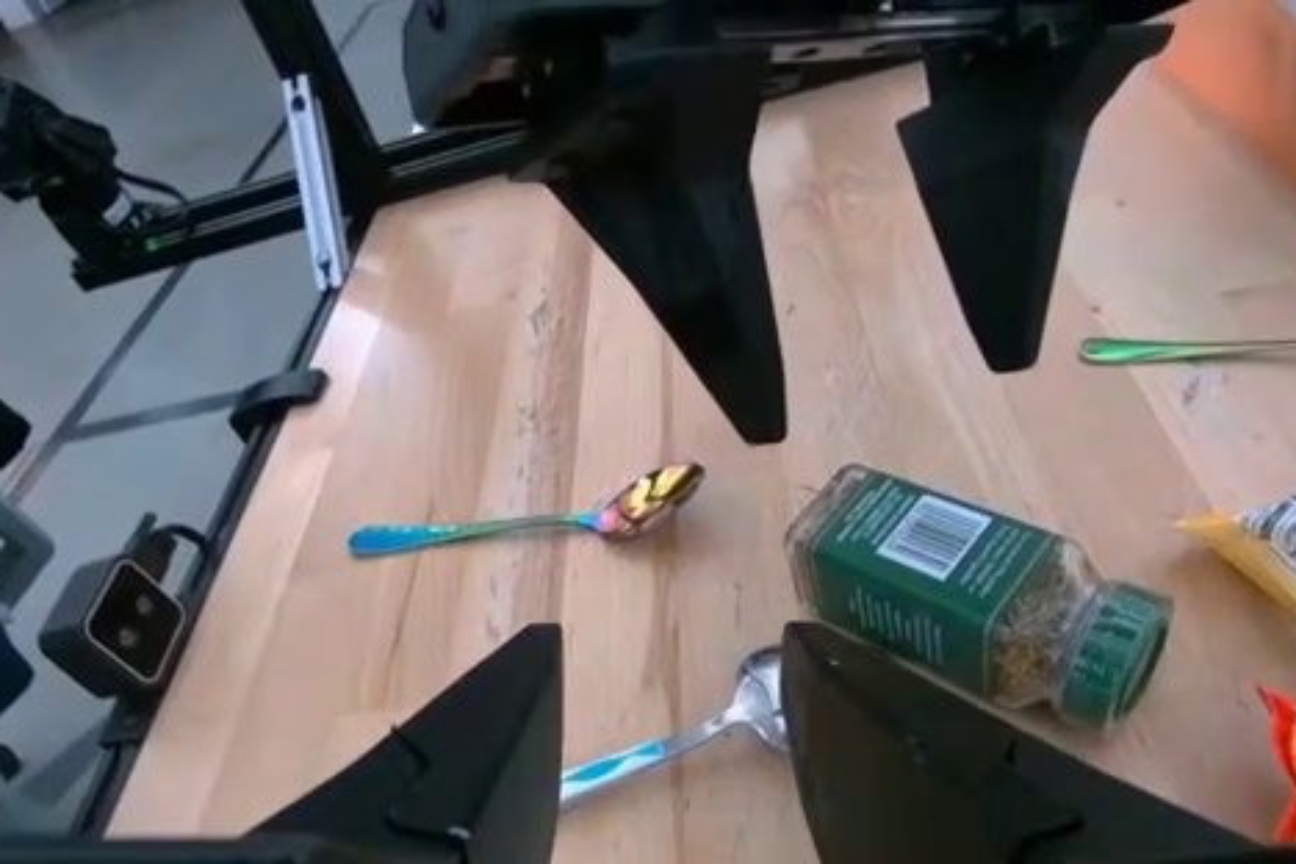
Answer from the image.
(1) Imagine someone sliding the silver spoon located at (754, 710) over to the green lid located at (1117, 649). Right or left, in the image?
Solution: Right.
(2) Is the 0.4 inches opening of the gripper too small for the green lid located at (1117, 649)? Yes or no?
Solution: Yes.
